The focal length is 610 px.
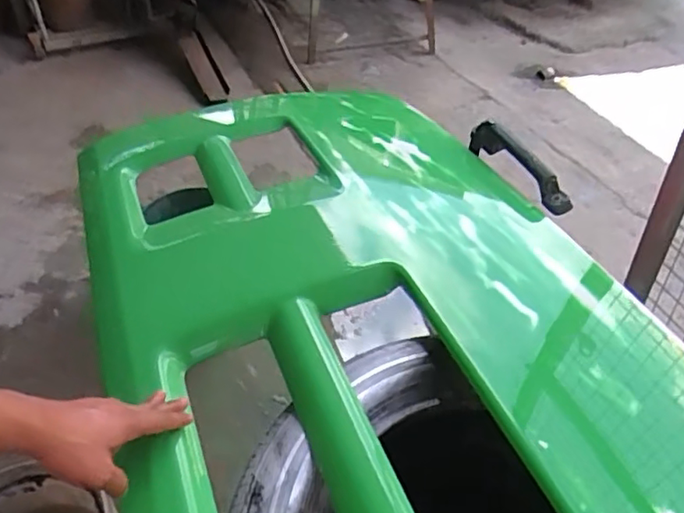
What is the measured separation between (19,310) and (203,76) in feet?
4.586

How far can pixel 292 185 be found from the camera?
3.221 feet

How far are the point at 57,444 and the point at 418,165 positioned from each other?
29.21 inches

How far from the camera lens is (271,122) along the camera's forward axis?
1.176 meters

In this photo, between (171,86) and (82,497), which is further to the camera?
(171,86)

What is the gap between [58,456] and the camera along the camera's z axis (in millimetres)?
500

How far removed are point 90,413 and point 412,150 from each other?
0.716m

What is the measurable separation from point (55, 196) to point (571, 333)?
175.4cm

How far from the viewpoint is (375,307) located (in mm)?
1740

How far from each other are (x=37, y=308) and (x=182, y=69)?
1.377m

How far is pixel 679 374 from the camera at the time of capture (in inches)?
43.86

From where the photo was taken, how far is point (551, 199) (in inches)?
38.10

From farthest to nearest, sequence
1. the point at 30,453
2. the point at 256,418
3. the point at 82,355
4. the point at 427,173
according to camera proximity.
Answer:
the point at 82,355
the point at 256,418
the point at 427,173
the point at 30,453

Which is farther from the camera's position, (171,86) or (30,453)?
(171,86)

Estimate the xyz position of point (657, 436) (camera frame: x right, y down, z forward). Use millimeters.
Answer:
(587, 335, 1129)

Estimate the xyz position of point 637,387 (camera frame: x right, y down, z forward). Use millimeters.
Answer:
(568, 253, 1165)

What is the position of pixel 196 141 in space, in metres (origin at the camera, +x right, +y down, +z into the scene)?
(-0.264, -0.209, 1.103)

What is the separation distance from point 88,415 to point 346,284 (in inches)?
14.09

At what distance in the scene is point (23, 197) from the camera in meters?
2.126

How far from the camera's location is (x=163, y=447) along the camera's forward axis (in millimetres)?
603

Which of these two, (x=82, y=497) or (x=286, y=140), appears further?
(x=286, y=140)

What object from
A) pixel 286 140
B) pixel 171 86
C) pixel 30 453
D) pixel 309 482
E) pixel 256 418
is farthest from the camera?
pixel 171 86

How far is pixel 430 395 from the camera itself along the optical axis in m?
0.715
